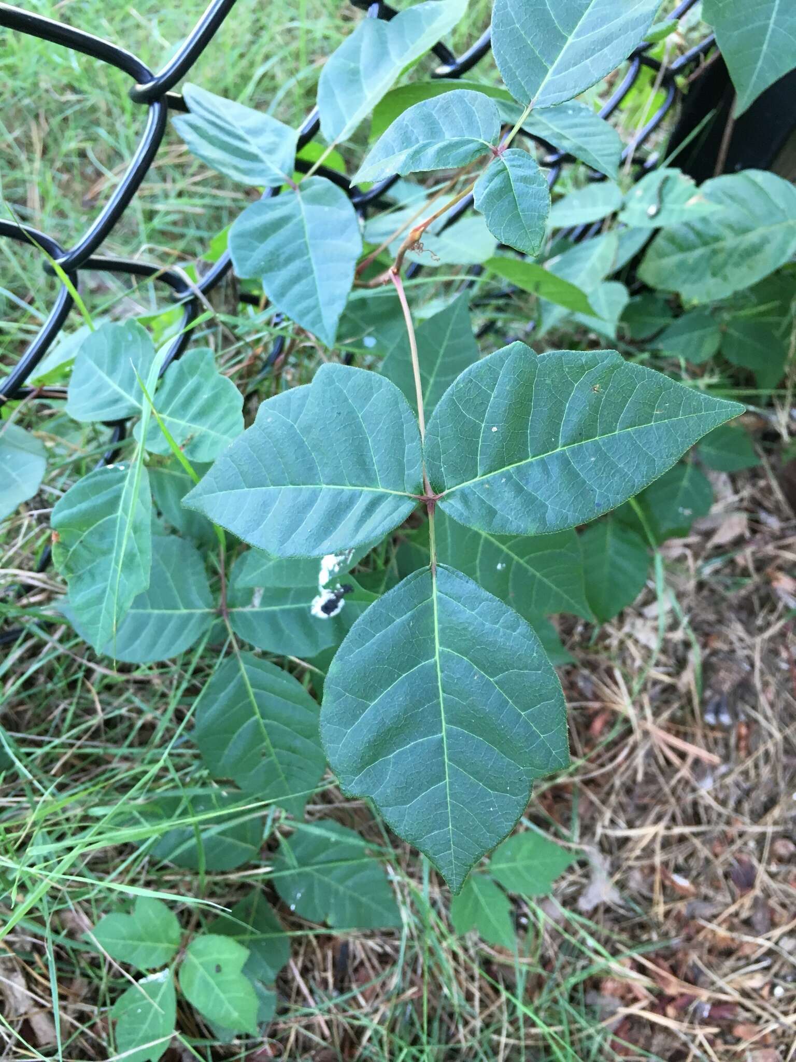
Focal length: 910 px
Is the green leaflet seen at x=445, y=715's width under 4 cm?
Nope
